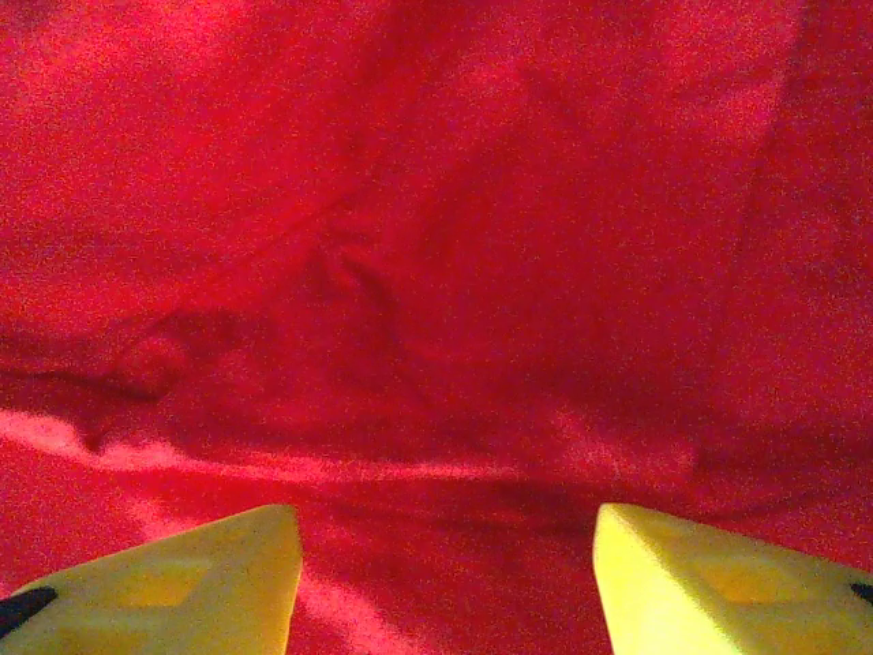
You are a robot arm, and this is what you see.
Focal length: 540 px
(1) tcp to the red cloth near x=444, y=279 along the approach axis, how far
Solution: 0.068 metres
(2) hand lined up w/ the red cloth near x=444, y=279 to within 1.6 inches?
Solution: yes
